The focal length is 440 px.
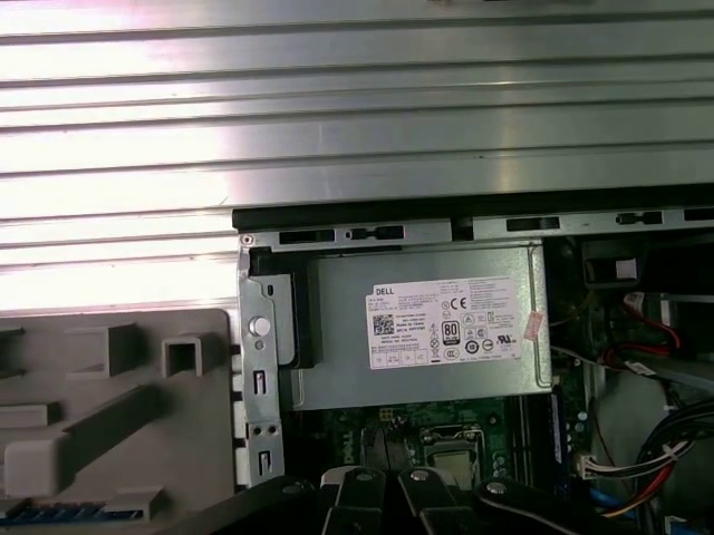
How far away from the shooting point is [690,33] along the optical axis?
0.397 meters

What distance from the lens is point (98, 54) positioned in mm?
382

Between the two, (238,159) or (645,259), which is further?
(238,159)

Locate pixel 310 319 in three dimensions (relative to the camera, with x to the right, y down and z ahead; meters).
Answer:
(-0.023, 0.023, 0.219)

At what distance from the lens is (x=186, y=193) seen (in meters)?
0.381

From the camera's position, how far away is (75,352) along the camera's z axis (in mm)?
367

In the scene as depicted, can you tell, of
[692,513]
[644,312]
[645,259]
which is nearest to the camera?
[645,259]

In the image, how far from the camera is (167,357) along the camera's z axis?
33.2 centimetres

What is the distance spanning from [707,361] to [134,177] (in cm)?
45.3

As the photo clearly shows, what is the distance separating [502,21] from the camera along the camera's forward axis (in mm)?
392

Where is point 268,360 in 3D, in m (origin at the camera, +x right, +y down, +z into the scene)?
(-0.042, 0.042, 0.208)

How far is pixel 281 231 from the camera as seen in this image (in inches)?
8.43

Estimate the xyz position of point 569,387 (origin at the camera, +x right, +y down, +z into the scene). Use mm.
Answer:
(175, 95, 362)

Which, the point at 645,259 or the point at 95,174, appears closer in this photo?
the point at 645,259

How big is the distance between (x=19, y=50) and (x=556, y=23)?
1.557 feet

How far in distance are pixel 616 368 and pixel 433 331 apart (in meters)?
0.205

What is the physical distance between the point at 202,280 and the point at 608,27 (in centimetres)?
42.8

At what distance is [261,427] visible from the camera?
20.7 centimetres

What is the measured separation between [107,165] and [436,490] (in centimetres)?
39.0

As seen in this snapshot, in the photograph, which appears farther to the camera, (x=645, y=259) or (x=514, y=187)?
(x=514, y=187)

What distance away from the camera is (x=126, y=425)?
321 millimetres

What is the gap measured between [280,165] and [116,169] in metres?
0.142

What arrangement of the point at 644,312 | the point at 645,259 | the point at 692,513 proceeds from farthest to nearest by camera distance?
the point at 692,513 > the point at 644,312 > the point at 645,259
